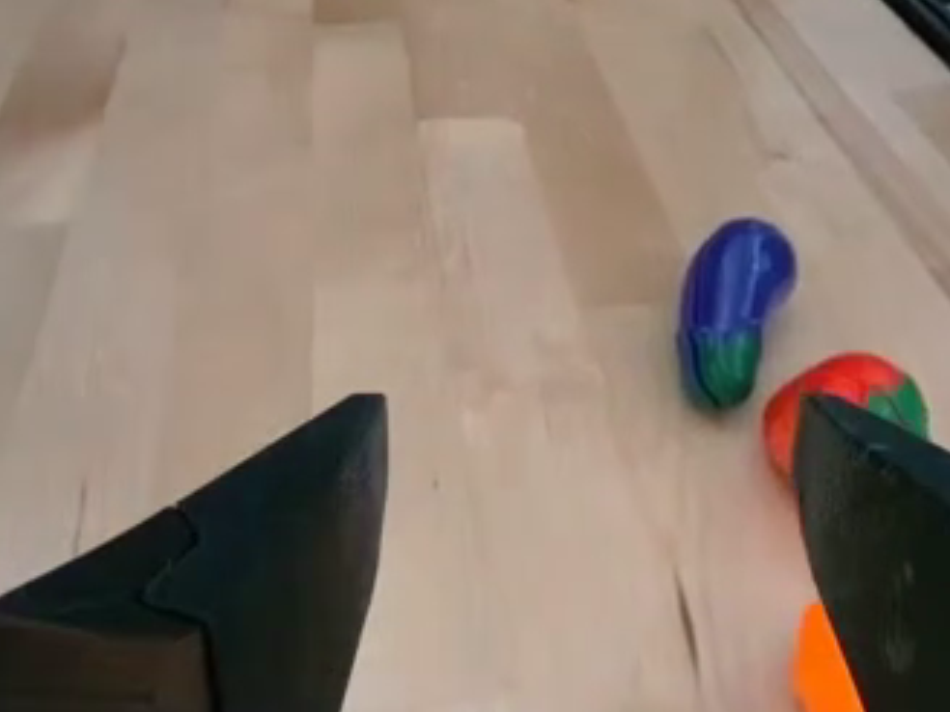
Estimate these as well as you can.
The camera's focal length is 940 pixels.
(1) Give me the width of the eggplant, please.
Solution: Around 3.0 cm
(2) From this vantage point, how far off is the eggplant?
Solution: Around 31.4 cm
